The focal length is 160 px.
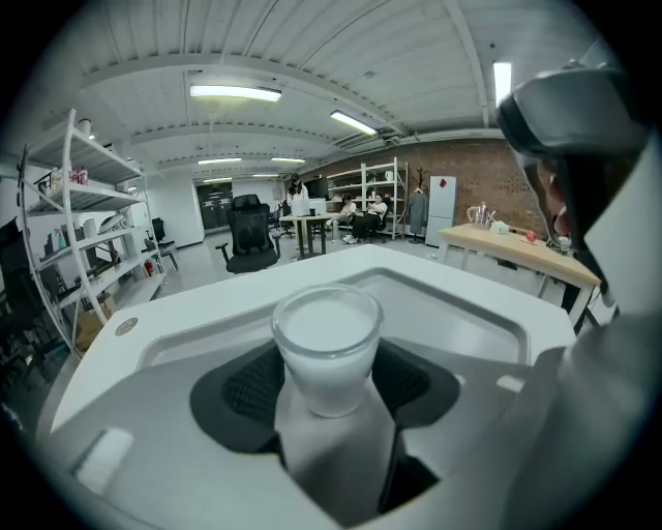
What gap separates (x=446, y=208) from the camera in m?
1.960

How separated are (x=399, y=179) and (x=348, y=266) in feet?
9.790

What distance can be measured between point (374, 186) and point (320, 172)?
207.8 cm

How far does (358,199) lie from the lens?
10.581ft

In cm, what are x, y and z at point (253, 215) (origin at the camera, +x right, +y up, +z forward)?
(-65.9, 42.0, 124.2)

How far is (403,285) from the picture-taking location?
181 mm

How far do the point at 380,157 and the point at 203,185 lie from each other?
5.081 m

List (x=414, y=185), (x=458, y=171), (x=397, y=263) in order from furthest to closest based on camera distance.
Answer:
(x=414, y=185), (x=458, y=171), (x=397, y=263)

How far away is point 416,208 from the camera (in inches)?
91.62

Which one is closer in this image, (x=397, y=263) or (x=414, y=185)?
(x=397, y=263)

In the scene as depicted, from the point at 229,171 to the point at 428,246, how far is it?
5.607 m

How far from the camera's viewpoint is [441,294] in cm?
14.8

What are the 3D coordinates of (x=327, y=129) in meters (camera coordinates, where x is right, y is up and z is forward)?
(-0.053, 2.577, 2.445)

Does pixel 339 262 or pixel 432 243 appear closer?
pixel 339 262

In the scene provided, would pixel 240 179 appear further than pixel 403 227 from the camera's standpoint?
Yes

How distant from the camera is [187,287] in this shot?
134.2 centimetres

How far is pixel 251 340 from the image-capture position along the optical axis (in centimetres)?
10.7

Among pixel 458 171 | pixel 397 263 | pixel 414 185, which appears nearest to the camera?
pixel 397 263

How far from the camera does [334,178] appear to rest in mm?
3662

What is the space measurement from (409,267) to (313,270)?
0.551 feet

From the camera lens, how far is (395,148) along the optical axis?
2.586m

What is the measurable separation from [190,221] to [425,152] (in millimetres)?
5646

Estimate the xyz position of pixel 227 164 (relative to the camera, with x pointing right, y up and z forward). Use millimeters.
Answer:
(-2879, 2804, 3448)
